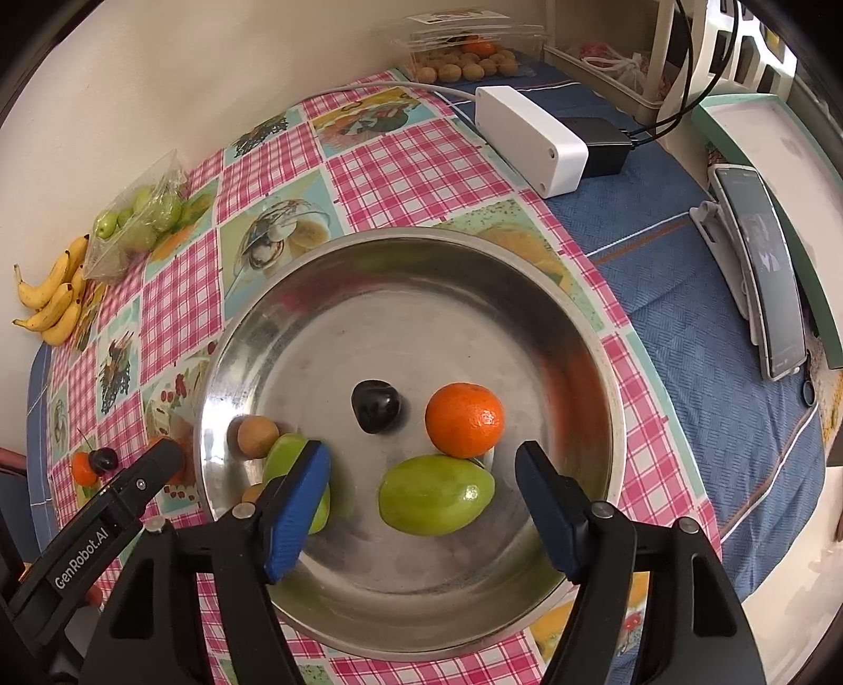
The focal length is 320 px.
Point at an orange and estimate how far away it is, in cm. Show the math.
Location: (463, 414)
Endpoints: (425, 420), (504, 420)
Size in the image = 504 - 425 = 79 px
True size ≈ 3.6 cm
Distance = focal length * true size / size in the image = 320 * 3.6 / 79 = 14.6 cm
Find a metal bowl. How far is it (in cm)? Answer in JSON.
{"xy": [420, 310], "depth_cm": 18.9}
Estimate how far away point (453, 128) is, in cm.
23.9
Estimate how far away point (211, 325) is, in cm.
22.0
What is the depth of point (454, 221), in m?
0.207
